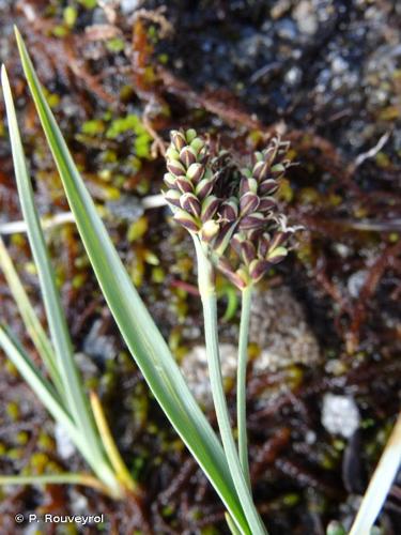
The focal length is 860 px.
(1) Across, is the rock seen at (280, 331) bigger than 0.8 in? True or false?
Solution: false
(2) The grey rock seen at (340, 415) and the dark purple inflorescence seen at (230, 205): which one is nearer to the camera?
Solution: dark purple inflorescence
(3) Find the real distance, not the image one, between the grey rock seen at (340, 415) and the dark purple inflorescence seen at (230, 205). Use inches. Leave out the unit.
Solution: 2
